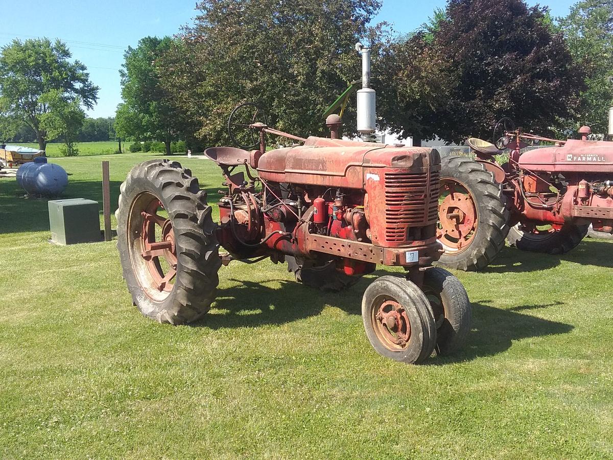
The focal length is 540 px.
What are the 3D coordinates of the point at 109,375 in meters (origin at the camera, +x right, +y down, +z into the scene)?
(-1.40, 1.03, 3.87)

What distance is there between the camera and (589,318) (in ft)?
16.2

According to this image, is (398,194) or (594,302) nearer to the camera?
(398,194)

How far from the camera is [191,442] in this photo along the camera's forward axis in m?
3.04

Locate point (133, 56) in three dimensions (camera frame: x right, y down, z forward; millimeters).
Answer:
(-16941, -16941, 53281)

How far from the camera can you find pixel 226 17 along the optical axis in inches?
531

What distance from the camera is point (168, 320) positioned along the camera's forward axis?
15.7ft

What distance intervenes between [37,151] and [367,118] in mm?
26716

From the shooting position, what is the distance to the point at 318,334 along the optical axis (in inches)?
183

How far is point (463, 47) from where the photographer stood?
16.2m

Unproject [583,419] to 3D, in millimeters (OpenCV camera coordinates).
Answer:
(1627, 1114, 3193)

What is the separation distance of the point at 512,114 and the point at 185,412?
609 inches

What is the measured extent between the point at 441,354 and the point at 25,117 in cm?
5952

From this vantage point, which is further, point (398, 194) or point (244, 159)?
point (244, 159)

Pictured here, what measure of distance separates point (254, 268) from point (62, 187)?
1029cm

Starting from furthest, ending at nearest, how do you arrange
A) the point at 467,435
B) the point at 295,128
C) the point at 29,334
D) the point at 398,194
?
the point at 295,128, the point at 29,334, the point at 398,194, the point at 467,435

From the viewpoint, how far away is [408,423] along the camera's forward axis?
3.17m

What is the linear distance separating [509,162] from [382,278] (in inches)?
187

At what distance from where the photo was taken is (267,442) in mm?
3021

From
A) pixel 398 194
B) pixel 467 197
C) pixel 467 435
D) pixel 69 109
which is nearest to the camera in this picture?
pixel 467 435

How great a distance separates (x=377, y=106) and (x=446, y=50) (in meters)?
4.08

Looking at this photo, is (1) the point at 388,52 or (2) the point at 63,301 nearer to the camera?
(2) the point at 63,301

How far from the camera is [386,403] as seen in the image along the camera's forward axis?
3.41 meters
